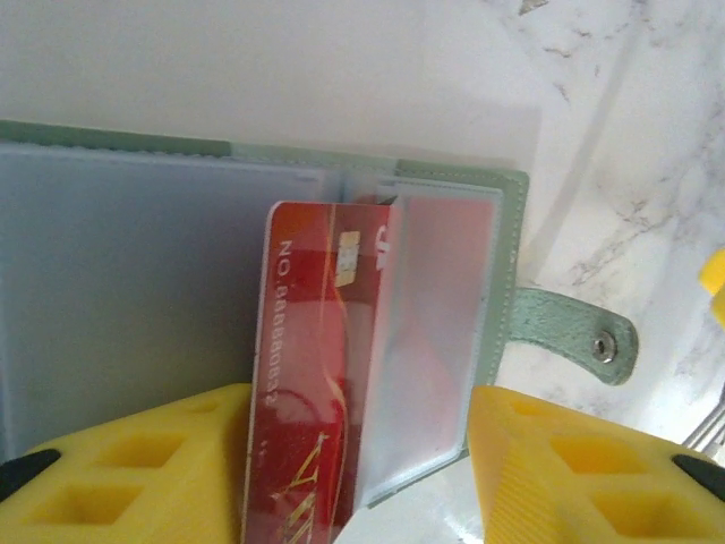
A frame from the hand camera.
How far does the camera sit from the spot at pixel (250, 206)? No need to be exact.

87 mm

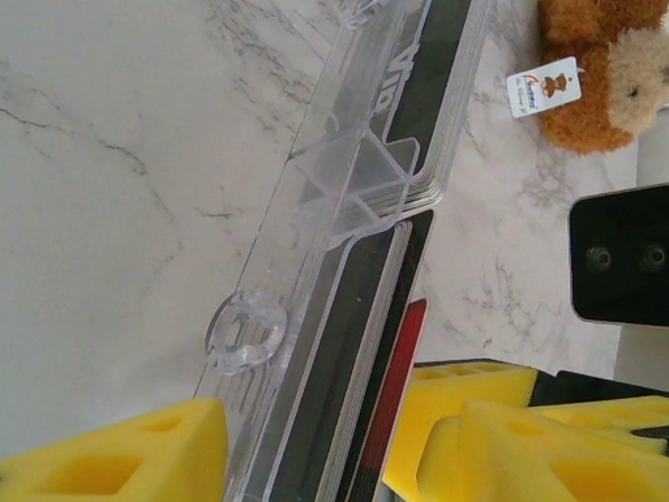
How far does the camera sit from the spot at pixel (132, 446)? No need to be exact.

71 mm

